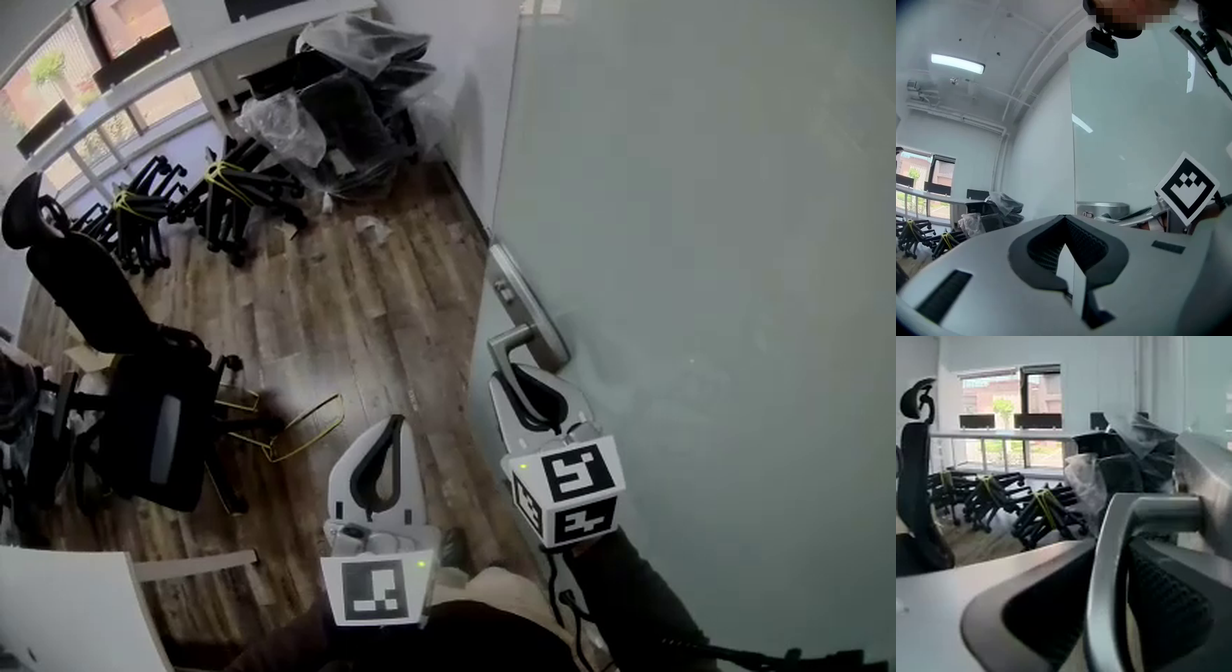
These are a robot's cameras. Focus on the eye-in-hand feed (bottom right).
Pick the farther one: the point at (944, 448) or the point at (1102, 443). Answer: The point at (944, 448)
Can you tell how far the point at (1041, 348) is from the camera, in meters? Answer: ~2.97m
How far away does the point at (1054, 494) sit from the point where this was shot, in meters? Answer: ~1.91m
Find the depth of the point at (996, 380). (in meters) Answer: ~3.59m
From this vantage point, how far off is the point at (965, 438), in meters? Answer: ~3.59m
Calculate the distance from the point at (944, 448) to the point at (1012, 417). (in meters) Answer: ~1.43m
